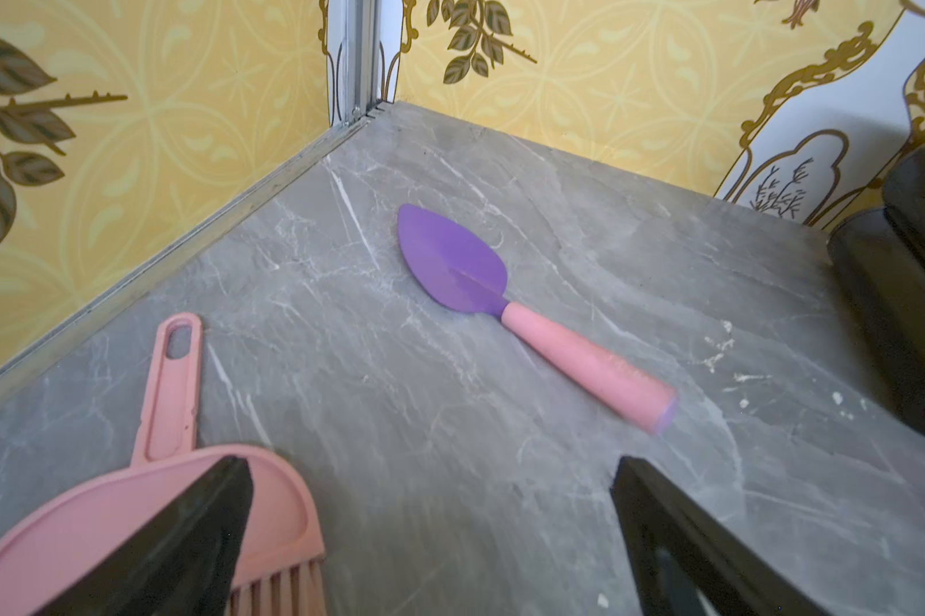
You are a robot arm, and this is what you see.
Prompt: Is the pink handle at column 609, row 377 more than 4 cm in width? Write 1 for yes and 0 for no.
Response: 0

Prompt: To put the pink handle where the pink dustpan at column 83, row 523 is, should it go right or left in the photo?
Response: left

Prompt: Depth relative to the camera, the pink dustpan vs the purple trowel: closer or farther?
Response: closer

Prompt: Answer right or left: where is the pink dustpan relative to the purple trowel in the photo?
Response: left

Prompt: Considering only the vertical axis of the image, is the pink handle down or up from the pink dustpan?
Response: up

